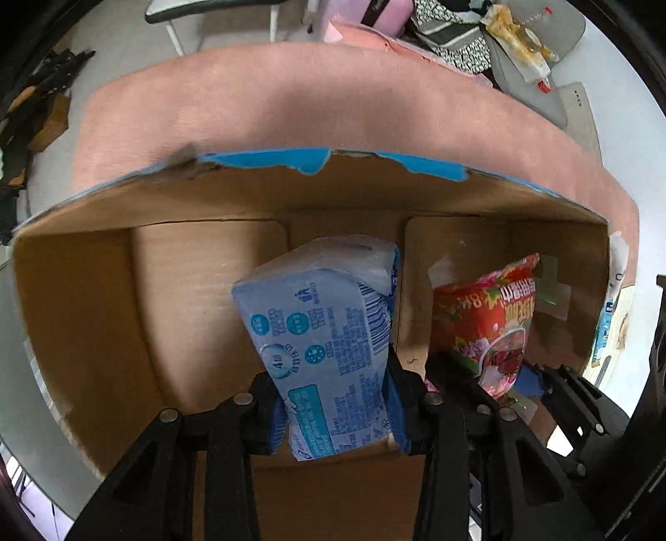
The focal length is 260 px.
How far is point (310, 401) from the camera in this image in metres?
0.092

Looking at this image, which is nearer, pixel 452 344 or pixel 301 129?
pixel 452 344

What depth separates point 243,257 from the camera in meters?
0.158

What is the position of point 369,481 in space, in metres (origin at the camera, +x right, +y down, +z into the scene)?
(0.034, 0.190, 0.189)

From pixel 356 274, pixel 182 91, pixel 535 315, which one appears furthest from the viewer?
pixel 535 315

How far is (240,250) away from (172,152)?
8.9 cm

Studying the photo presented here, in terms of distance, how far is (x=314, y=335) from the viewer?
8.4 cm

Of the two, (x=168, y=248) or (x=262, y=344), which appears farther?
(x=168, y=248)

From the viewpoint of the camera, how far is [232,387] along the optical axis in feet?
0.588

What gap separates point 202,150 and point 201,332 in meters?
0.128

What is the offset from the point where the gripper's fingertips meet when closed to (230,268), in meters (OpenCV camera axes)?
(-0.068, -0.044, 0.028)

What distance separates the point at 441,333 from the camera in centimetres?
13.4

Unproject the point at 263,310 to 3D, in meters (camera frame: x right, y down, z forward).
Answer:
(-0.023, 0.009, 0.081)

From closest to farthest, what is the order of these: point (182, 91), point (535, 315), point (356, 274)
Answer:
point (356, 274), point (182, 91), point (535, 315)

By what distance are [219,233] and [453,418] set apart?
0.158 meters

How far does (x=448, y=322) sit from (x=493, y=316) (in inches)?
1.01

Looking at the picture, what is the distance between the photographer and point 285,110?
0.144 meters

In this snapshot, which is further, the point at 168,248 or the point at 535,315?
the point at 535,315

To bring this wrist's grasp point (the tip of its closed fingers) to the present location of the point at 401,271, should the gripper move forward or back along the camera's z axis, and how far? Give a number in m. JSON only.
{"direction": "forward", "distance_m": 0.052}

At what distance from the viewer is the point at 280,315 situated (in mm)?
81

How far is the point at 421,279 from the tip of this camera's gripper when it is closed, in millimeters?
95

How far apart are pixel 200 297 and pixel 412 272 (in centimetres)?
15.4

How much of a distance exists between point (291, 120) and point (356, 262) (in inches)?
4.93

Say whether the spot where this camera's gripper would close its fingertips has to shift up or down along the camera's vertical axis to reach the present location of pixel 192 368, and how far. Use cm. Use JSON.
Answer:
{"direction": "down", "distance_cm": 3.2}

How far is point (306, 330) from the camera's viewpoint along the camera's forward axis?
8.3 centimetres

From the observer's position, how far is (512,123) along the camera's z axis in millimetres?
177

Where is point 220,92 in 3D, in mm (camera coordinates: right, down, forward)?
(-81, -135, 131)
